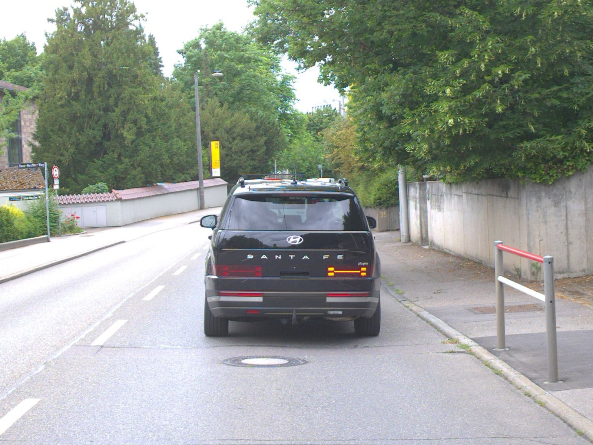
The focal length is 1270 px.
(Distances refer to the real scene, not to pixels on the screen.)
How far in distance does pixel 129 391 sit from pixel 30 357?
2649 millimetres

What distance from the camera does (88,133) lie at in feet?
239

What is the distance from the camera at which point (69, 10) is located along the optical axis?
248ft

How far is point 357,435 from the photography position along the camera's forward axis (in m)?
8.31

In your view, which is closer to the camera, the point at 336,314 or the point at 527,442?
the point at 527,442

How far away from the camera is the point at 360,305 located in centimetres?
1261

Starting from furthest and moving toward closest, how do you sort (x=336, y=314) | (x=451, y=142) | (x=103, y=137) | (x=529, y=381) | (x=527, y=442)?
(x=103, y=137), (x=451, y=142), (x=336, y=314), (x=529, y=381), (x=527, y=442)

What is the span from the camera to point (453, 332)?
14.3m

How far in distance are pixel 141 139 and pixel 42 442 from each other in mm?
63936

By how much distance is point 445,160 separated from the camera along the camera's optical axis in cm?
2124

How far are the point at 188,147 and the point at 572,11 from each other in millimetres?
59705

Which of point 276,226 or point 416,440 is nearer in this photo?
point 416,440

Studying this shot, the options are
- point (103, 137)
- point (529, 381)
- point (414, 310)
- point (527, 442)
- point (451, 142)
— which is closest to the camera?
point (527, 442)

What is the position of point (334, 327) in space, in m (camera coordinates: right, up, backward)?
(0.40, -1.10, -13.41)

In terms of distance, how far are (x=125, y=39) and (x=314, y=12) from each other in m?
52.9

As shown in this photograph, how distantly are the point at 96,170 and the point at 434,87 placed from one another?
193 feet

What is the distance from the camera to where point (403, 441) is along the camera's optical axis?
8.21 metres

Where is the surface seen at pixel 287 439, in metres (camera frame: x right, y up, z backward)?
(-0.06, -1.40, -8.22)

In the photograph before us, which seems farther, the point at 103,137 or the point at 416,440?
the point at 103,137

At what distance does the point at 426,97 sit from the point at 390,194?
23281 mm

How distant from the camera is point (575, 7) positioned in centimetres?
1797

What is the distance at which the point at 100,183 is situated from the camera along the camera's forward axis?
2863 inches

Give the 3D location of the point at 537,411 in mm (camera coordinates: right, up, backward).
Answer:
(1740, -1357, -9199)
